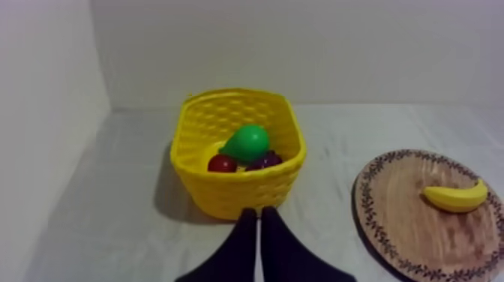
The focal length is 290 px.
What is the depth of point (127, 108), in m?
0.688
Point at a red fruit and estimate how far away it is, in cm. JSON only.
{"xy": [222, 163], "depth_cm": 46.7}
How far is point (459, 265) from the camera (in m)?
0.312
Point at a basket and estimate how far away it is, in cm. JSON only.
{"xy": [238, 190], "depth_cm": 35.7}
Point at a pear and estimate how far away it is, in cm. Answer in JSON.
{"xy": [246, 142], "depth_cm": 48.5}
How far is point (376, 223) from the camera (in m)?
0.391
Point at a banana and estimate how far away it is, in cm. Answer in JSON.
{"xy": [454, 197], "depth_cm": 38.5}
